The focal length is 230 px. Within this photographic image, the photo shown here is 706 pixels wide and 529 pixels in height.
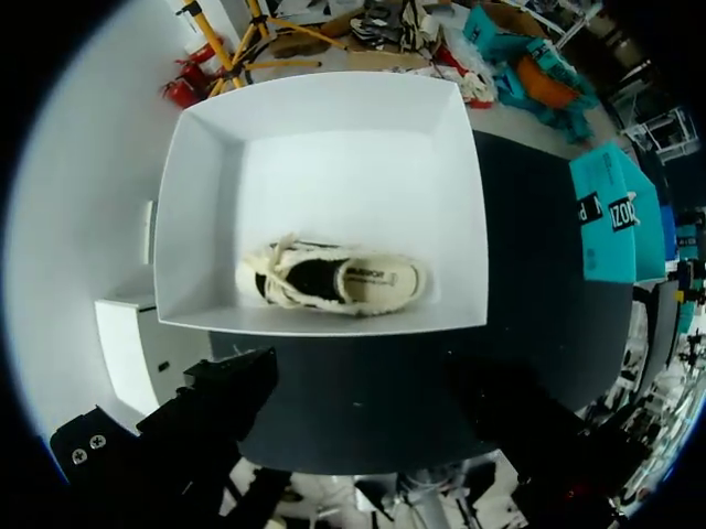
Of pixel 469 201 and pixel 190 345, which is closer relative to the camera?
pixel 469 201

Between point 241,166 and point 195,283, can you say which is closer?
point 195,283

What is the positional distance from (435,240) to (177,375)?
151.9cm

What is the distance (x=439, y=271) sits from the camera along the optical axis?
1.127ft

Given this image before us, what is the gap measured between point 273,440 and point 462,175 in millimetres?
545

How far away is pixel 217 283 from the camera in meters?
0.343

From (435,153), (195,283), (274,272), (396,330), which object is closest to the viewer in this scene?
(396,330)

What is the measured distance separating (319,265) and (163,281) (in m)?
0.213

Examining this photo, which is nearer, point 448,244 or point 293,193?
point 448,244

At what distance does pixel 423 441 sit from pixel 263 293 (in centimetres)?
39.3

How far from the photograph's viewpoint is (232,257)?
0.343m

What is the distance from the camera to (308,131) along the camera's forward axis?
0.337 m

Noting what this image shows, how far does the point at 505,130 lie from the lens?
3.375 feet

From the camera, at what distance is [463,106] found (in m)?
0.202

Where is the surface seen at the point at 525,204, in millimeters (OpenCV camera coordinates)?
(313, -125, 344)

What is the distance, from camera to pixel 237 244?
34.3cm

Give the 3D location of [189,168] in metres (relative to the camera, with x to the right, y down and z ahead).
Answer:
(-0.250, -0.152, 0.251)

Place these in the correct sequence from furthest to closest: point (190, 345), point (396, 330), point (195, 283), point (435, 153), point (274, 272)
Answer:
point (190, 345) > point (435, 153) > point (195, 283) > point (274, 272) > point (396, 330)

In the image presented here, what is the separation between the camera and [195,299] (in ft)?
0.956

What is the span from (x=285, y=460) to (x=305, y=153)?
0.591 m

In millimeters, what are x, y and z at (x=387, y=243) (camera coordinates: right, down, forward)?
(43, -41, 343)

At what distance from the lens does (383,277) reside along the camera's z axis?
31.7 cm

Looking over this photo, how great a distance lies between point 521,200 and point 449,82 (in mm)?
258
